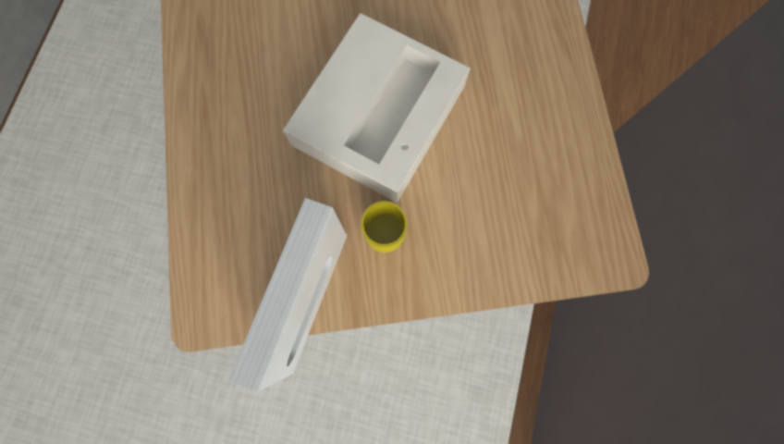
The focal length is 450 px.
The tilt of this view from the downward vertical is 13°.
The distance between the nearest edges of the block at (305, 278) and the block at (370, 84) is 52 millimeters.
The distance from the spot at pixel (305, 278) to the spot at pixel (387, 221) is 130 millimeters.
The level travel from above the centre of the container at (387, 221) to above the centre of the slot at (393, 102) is 117 millimeters.
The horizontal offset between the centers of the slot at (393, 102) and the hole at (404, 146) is 45 millimeters.
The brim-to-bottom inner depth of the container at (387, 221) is 34 millimeters.
